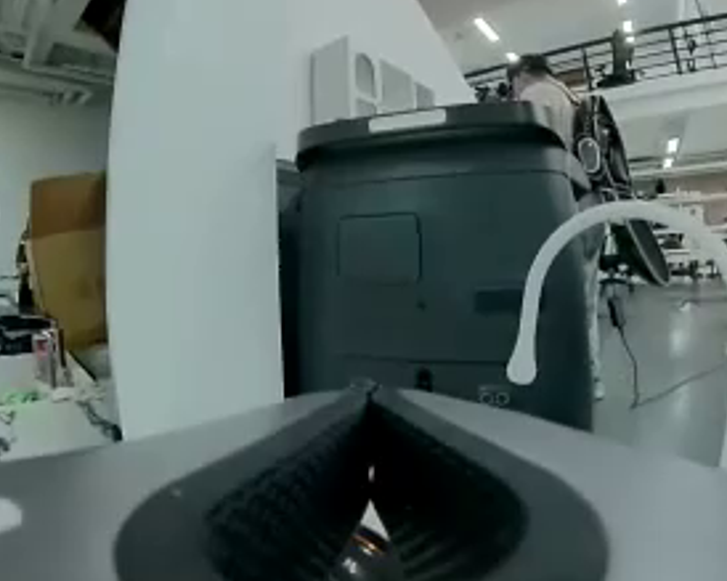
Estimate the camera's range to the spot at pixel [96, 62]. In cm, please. roughly 268 cm
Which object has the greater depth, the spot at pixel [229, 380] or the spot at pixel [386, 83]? the spot at pixel [386, 83]
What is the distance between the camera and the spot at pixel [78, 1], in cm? roughly 176 cm
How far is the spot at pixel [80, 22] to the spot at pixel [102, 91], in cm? roughly 106 cm
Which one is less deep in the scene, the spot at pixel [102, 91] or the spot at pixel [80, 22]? the spot at pixel [80, 22]
